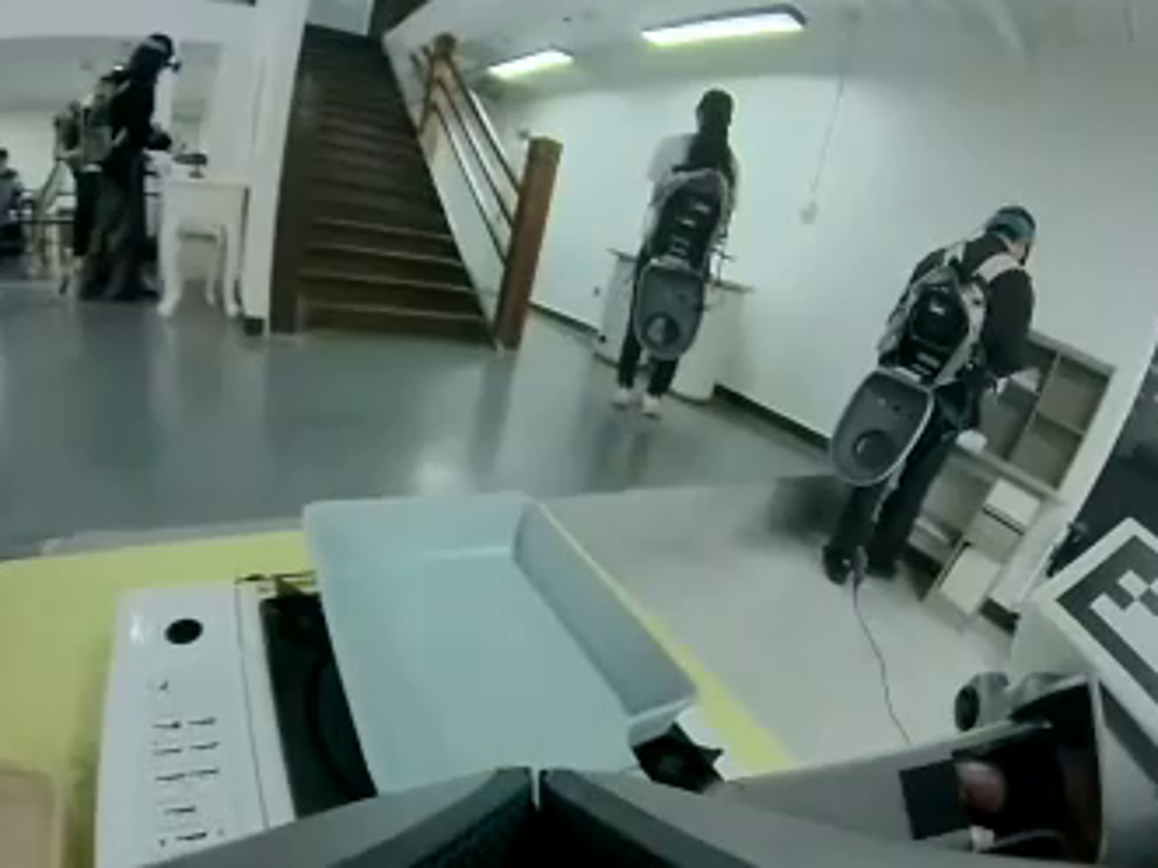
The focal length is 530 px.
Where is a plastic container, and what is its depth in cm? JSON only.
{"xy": [484, 649], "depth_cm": 29.8}
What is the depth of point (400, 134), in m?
3.655
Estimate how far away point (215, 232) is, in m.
2.442
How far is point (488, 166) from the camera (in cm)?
313.1
